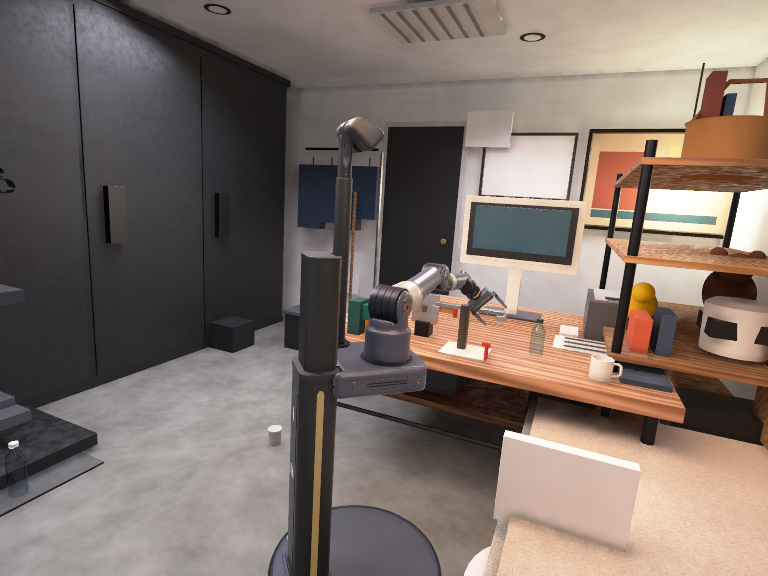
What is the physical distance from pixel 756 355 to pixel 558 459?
4.325 feet

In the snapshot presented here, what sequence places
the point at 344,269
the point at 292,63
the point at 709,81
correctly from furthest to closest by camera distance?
the point at 292,63 → the point at 709,81 → the point at 344,269

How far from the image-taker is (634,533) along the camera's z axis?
1297 millimetres

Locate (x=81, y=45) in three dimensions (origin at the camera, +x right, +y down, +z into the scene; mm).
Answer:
(-1932, -1549, 2815)

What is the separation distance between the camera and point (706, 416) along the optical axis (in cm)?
197.6

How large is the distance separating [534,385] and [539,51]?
2840 mm

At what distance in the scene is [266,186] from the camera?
4.632 metres

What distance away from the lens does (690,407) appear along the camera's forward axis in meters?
2.011

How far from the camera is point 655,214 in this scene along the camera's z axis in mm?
3844

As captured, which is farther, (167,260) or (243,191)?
(243,191)

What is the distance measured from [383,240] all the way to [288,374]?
1.915m

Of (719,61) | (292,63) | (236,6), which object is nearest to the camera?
(236,6)

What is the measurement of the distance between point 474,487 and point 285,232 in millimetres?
4004

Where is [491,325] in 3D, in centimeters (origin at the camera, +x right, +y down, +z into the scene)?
(65.1, 22.7, 266.7)

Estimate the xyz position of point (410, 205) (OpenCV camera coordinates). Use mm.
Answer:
(283, -882, 4709)

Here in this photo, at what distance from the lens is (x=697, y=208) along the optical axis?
3717 millimetres

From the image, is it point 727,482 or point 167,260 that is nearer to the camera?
point 727,482

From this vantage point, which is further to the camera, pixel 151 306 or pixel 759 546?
pixel 151 306

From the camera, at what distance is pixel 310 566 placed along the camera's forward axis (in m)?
1.345

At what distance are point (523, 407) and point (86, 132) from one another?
3289 mm

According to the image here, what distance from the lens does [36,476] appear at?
2.193 meters

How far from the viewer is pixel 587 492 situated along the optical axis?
48.70 inches

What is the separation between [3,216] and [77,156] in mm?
588
